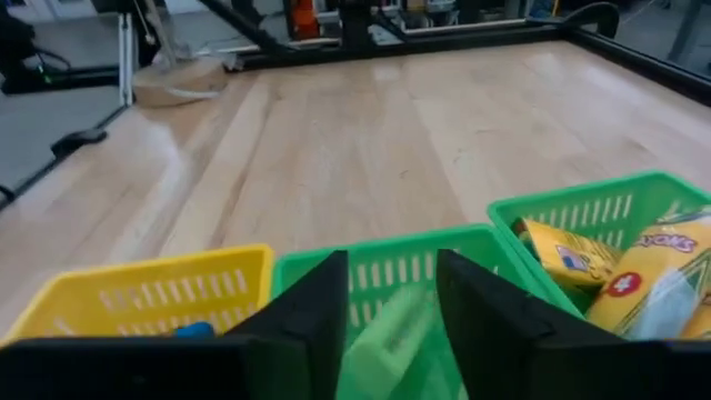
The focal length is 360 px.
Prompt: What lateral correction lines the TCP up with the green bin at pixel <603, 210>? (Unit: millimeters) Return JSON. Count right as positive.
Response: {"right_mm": 132}

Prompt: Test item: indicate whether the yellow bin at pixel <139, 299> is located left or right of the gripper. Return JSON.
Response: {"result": "left"}

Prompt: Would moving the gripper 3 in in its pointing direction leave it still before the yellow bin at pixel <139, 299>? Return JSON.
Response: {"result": false}

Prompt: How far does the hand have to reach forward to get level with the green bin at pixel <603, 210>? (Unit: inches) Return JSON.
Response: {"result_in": 3.7}

